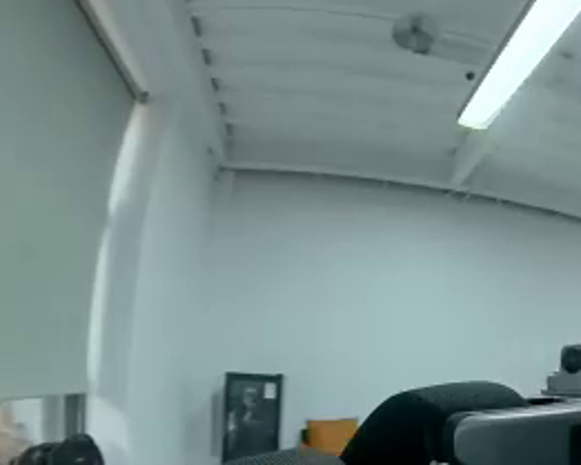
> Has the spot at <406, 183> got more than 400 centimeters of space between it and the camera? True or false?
false
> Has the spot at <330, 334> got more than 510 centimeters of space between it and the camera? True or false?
false
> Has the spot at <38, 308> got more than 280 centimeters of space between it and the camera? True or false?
false
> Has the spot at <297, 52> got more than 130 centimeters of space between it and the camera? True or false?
true
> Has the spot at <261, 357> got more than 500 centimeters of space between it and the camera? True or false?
false
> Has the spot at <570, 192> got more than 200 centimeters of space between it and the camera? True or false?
true
